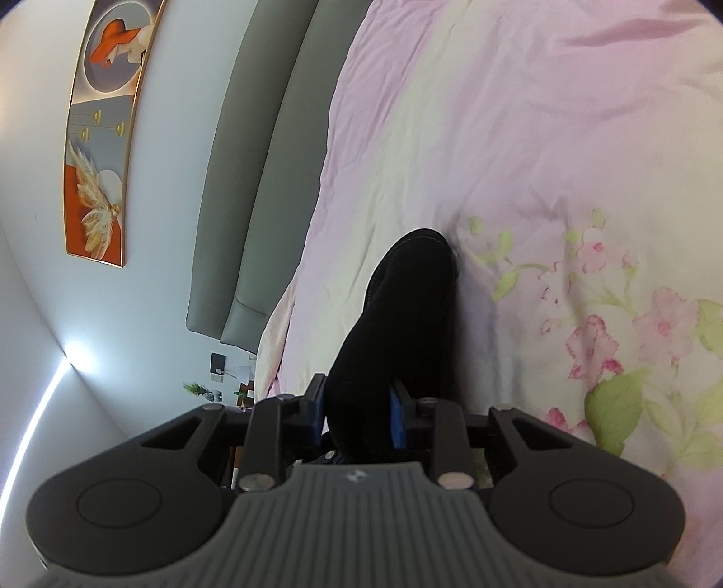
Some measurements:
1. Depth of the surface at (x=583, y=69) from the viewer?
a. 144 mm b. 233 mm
a
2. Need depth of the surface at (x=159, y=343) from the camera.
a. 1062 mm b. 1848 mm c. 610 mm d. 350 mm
b
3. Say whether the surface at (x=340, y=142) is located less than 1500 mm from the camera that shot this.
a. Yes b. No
a
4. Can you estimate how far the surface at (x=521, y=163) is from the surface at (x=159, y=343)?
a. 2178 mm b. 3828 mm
a
